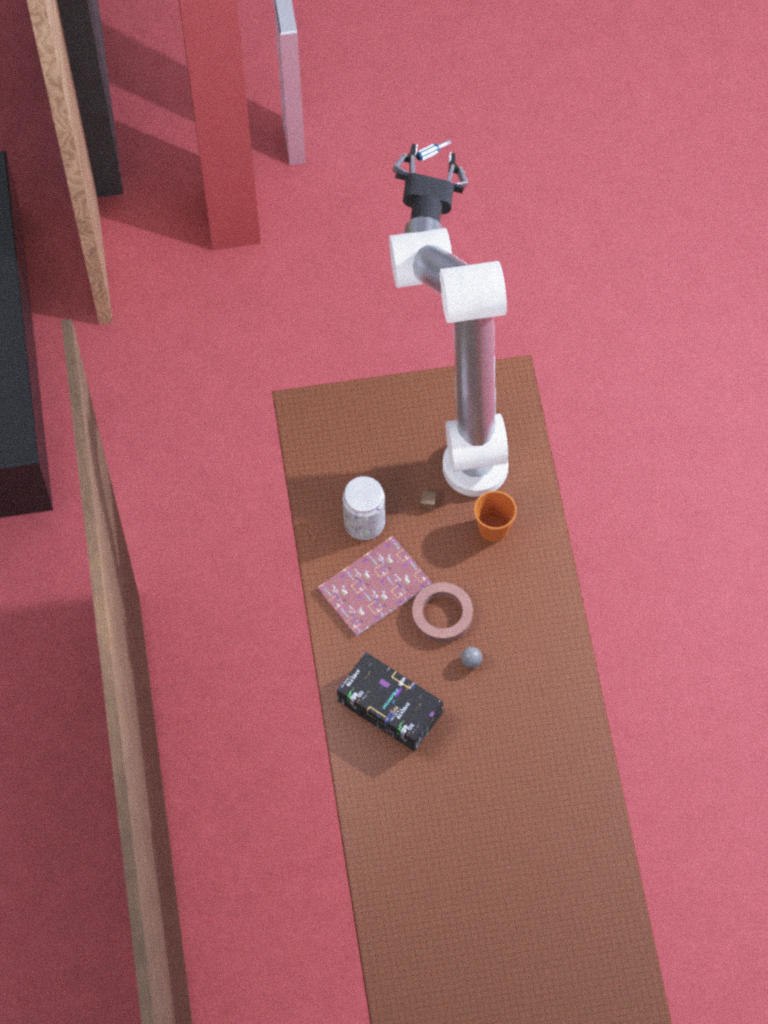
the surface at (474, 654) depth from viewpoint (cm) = 453
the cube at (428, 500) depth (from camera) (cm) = 468
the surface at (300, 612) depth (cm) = 561
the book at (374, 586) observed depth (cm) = 462
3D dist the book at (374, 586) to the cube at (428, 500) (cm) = 20
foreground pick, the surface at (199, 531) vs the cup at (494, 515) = cup at (494, 515)
